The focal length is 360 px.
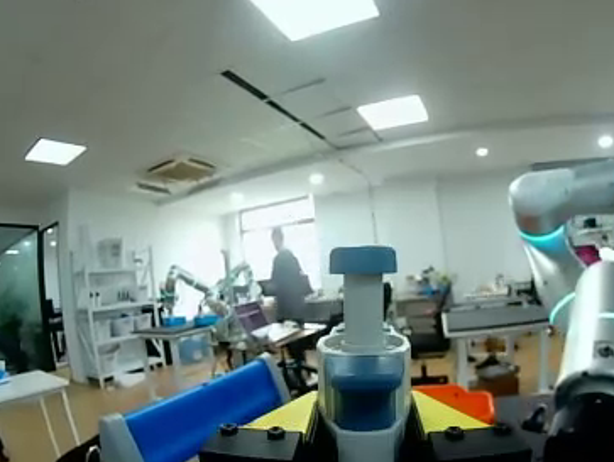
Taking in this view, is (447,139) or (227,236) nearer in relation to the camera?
(447,139)

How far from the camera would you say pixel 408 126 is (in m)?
3.737

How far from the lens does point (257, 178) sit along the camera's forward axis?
481.8 centimetres

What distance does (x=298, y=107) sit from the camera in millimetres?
3178

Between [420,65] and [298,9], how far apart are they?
1.204m

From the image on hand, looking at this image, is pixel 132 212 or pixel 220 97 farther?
pixel 132 212

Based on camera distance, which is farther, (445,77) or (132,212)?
(132,212)

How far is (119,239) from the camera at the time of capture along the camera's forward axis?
4445mm

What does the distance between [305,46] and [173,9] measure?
95.6 cm

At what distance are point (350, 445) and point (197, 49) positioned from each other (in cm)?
252.4

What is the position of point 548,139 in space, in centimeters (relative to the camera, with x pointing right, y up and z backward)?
(297.5, 123.6, -368.3)

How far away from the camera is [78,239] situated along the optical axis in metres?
4.167

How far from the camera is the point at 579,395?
18.6 cm

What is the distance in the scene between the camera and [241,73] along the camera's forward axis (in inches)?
98.69

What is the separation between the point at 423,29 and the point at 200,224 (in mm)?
5083

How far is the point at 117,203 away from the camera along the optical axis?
15.839 ft

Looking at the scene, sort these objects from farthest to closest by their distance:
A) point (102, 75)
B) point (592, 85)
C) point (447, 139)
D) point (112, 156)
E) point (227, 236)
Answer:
point (227, 236)
point (447, 139)
point (112, 156)
point (592, 85)
point (102, 75)

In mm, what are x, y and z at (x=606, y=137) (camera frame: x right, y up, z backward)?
(3814, 1350, -3380)

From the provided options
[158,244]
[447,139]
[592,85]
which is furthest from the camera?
[158,244]

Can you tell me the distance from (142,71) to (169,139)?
4.071 feet

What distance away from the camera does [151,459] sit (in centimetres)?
27.5

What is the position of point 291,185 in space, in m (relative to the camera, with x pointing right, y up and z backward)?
(-0.232, 0.675, -5.309)

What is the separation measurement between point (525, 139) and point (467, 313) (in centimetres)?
279.5
